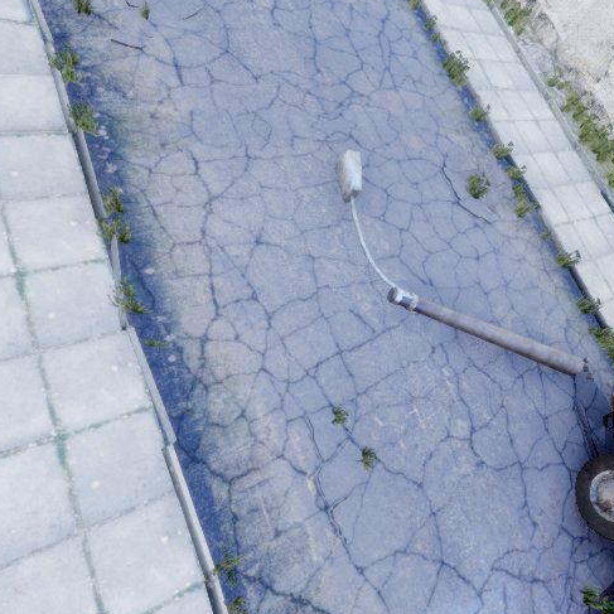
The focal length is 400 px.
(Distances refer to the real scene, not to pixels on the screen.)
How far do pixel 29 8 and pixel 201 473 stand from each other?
7.27m

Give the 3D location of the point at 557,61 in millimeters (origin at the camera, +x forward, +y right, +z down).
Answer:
(12585, 7713, -7541)

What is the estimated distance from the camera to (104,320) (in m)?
4.94

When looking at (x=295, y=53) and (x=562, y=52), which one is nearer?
(x=295, y=53)

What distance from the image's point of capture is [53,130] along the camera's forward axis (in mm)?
5568

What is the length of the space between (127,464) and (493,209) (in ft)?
27.1

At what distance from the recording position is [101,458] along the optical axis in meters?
4.41

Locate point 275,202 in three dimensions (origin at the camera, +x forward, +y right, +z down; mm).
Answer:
(6600, -514, -1695)

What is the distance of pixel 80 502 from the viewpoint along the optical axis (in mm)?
4193

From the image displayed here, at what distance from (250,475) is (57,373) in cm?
254

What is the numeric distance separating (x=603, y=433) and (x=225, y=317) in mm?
7313

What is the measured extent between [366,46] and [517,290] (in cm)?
631

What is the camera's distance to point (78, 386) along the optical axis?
4.58 metres

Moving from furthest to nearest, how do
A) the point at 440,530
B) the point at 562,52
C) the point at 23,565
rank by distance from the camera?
1. the point at 562,52
2. the point at 440,530
3. the point at 23,565

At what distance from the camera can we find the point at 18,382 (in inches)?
172

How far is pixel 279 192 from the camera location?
6706 mm

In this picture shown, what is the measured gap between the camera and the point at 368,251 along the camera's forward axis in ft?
22.9

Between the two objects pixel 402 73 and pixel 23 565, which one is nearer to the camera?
pixel 23 565

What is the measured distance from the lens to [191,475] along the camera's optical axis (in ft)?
15.4

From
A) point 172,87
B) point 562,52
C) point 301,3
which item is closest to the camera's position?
point 172,87

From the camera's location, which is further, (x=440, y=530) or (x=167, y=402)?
(x=440, y=530)

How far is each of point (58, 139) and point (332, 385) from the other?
5.12 meters

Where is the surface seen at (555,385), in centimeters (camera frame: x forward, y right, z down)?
(752, 463, 147)
